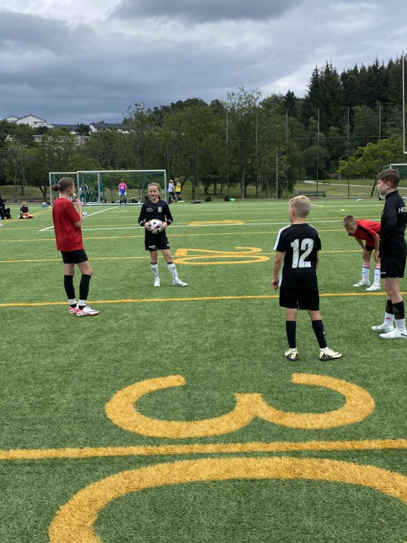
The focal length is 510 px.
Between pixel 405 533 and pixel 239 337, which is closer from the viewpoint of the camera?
pixel 405 533

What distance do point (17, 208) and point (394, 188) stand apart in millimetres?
33562

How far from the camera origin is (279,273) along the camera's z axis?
223 inches

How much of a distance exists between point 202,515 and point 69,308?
17.6 ft

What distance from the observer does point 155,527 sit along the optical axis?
2941 mm

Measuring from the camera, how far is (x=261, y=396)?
4.63 meters

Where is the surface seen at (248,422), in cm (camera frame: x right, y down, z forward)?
(36, 121, 413)

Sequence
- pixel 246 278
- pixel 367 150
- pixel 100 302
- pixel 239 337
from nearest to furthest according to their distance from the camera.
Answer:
pixel 239 337
pixel 100 302
pixel 246 278
pixel 367 150

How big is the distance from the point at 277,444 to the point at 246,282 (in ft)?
19.4

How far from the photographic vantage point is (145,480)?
3403 millimetres

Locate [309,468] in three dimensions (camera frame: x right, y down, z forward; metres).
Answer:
(0.72, 1.33, 3.48)

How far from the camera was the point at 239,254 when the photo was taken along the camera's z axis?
42.4 ft

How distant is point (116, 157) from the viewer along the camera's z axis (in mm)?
50594

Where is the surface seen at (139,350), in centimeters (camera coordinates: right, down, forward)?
(-75, 92, 603)

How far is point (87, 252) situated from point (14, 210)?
2201 centimetres

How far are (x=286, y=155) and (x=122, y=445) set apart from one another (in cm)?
4751

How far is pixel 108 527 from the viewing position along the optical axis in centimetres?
296

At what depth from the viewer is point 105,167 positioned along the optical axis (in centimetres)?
5148

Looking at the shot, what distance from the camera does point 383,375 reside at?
16.6 feet

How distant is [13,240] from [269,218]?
36.0ft

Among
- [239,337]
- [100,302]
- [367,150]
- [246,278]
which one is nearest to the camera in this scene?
[239,337]

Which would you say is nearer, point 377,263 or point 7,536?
point 7,536
